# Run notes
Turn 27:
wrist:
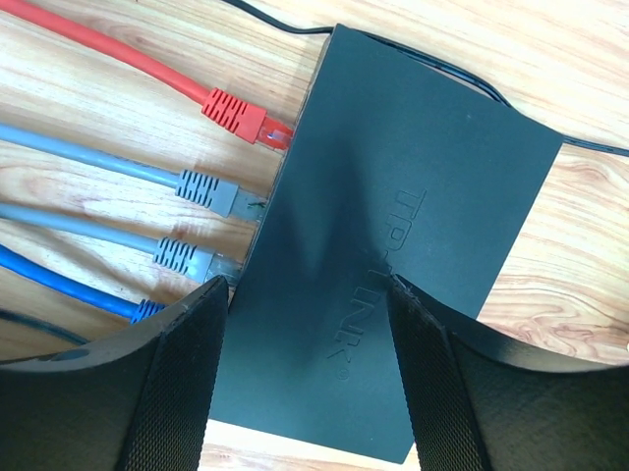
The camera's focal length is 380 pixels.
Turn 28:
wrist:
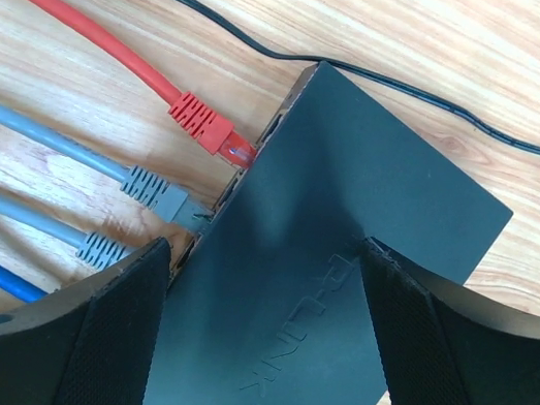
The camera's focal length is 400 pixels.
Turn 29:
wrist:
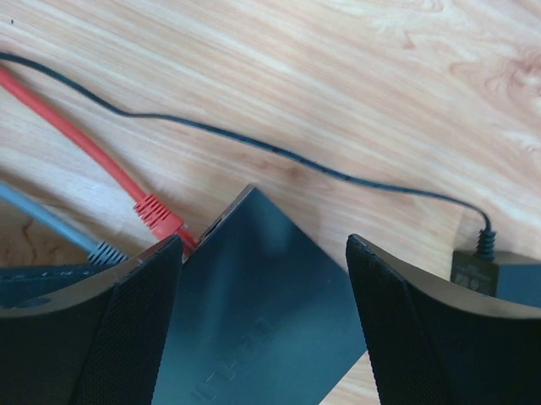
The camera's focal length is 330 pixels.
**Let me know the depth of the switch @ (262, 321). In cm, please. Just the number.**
16.0

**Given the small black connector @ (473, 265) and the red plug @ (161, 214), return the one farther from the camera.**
small black connector

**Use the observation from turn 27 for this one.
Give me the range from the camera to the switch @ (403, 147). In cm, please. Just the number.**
13.8

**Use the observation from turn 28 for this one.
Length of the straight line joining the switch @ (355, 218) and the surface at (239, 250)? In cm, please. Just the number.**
4.3

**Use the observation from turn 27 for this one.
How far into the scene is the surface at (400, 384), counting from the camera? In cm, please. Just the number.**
16.1

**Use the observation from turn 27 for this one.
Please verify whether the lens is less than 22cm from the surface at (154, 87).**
yep

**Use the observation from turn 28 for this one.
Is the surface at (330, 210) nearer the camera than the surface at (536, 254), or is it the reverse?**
surface at (330, 210)

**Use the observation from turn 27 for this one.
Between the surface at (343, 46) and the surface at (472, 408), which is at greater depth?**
surface at (343, 46)

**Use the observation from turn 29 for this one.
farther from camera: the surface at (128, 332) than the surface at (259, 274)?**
nope

